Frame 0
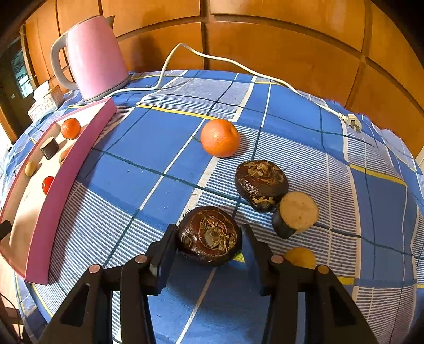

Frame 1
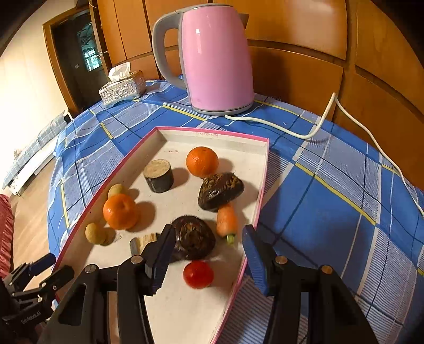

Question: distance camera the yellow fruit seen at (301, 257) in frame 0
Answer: Its depth is about 0.090 m.

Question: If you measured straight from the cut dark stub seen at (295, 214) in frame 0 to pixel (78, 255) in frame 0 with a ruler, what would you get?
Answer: My estimate is 0.188 m.

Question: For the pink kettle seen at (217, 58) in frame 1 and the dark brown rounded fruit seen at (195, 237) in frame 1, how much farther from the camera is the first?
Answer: 0.087 m.

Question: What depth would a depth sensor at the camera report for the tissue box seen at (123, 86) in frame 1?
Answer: The camera is 0.463 m from the tissue box seen at (123, 86) in frame 1.

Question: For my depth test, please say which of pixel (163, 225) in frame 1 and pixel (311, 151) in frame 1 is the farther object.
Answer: Pixel (311, 151) in frame 1 sits farther back.

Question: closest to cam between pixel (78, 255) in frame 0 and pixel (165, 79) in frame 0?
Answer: Should be pixel (78, 255) in frame 0.

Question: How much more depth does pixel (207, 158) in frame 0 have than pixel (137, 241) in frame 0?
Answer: Roughly 0.052 m.

